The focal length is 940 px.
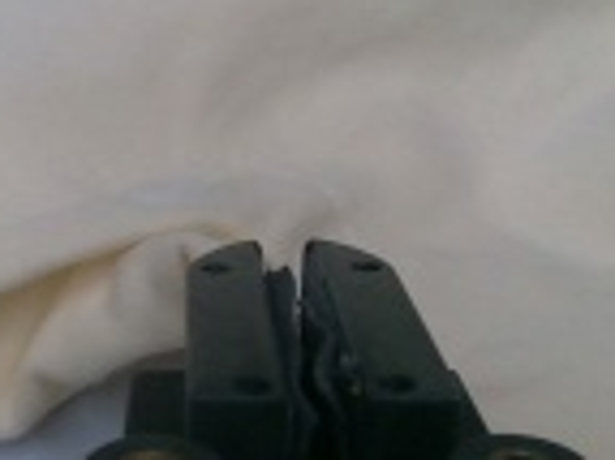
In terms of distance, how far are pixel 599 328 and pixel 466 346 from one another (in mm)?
16

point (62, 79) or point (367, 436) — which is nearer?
point (367, 436)

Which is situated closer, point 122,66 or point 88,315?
point 88,315

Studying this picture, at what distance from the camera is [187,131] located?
0.388 ft

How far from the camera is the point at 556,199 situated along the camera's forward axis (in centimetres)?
12.5

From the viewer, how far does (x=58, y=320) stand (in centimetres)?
9.4

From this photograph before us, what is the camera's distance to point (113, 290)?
3.73 inches

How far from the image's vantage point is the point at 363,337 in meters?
0.08

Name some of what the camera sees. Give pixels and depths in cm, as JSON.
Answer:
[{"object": "pants", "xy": [367, 2], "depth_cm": 13.4}]

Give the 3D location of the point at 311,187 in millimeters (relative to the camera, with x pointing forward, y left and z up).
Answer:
(118, 0, 5)

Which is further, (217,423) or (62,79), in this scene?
(62,79)

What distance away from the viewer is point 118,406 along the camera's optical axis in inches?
3.85

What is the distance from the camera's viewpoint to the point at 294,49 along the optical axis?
128 millimetres

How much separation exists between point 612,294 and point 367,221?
3.0cm

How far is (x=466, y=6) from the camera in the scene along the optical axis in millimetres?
141

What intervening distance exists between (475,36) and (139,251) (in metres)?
0.07

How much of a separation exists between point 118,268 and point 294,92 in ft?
0.14

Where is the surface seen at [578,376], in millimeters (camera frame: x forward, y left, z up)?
(106, -29, -16)
